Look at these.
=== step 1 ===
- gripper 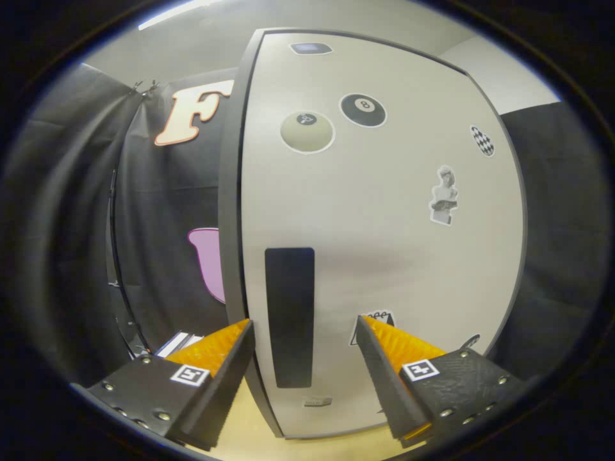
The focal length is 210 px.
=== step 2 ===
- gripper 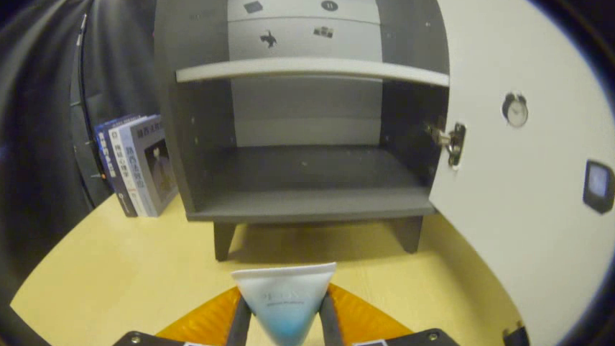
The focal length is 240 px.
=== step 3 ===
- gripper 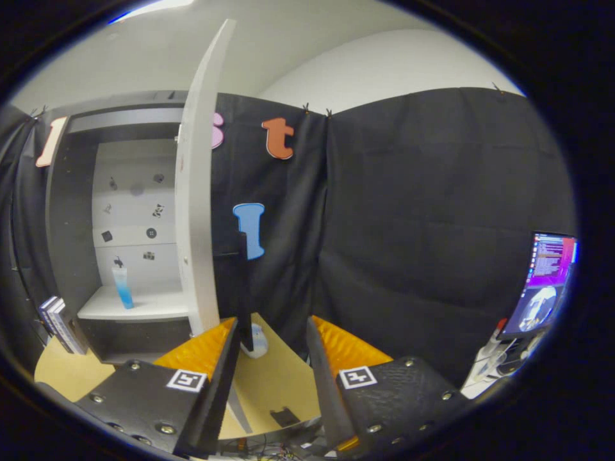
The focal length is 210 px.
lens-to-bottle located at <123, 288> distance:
357 mm.
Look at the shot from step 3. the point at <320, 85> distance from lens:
1302 mm.
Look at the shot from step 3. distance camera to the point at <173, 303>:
462 mm.
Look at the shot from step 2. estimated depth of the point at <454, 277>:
298 mm.
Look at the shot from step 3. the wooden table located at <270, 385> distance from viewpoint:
485 mm.
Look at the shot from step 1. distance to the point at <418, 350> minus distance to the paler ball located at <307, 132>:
-65 mm.
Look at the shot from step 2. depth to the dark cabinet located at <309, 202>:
302 mm.
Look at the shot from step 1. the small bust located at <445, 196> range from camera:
158 mm.
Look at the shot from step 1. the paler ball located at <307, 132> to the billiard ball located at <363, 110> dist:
59 mm.
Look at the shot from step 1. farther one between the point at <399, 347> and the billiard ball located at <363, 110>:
The billiard ball located at <363, 110>.
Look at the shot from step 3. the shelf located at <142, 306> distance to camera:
401 mm.
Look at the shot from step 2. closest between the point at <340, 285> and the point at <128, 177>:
The point at <340, 285>.
